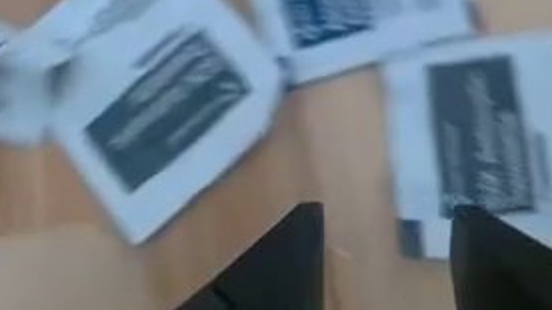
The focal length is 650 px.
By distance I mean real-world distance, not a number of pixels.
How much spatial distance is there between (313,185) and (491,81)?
47 millimetres

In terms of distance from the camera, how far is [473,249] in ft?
0.297

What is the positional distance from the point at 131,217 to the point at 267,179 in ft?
0.104

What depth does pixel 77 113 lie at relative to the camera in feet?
0.508

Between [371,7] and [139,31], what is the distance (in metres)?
0.055

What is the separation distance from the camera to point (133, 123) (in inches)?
6.02

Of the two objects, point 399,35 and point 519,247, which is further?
point 399,35

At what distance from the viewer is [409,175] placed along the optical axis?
145 mm

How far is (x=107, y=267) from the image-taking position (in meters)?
0.150

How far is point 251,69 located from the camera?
0.496ft

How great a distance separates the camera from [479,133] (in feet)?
0.474

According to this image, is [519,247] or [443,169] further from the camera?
[443,169]

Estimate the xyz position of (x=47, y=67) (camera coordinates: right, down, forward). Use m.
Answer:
(-0.053, -0.021, 0.156)

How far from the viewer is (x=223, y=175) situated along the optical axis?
0.150m

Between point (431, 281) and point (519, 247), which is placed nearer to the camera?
point (519, 247)

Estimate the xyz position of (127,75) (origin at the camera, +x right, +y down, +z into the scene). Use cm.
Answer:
(-3.4, -1.9, 15.4)

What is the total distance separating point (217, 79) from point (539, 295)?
9.7cm

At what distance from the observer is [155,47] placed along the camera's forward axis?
154mm

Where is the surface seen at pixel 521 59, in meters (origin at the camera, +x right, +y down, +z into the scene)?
(0.057, -0.022, 0.146)

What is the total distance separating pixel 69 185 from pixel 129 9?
4.3cm

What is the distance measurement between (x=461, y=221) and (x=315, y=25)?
2.76 inches
